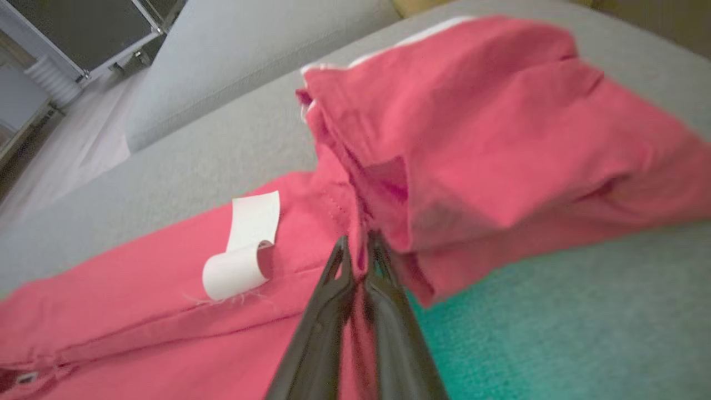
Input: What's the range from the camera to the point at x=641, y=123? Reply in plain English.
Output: 10.1 centimeters, roughly.
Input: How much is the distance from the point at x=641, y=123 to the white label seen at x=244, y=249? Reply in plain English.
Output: Just about 18.0 centimeters.
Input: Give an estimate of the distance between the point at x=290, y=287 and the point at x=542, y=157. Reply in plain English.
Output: Around 11.7 centimeters.
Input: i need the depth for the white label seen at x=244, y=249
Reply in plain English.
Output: Somewhere near 13.9 centimeters.
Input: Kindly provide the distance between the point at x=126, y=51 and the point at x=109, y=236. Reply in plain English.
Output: Estimated: 259.3 centimeters.
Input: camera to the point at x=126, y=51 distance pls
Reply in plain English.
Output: I'd estimate 192.8 centimeters.
